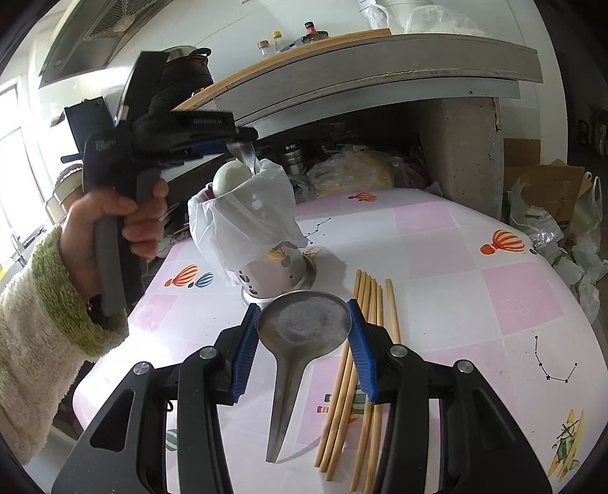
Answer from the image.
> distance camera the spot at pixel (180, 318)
~0.353 m
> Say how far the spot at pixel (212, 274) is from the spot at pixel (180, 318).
~0.108 m
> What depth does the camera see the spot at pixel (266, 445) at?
~0.158 m
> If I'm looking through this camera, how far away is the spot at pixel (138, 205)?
~0.143 m
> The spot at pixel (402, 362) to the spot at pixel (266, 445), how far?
~0.179 m
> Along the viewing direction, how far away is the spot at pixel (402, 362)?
~0.070 m
